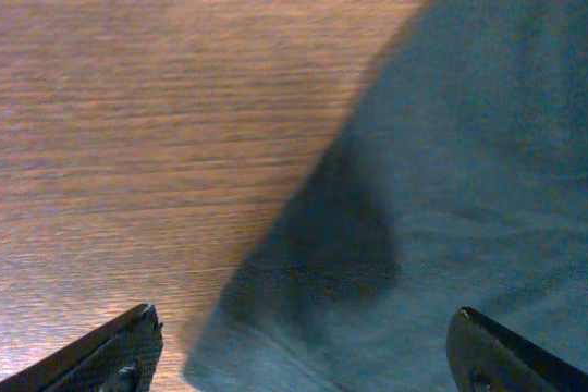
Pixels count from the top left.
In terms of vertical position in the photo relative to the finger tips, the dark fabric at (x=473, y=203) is further up.
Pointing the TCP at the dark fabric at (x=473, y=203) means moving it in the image up.
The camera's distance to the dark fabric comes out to 5.0 in.
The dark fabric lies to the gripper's right.
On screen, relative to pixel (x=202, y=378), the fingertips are higher.
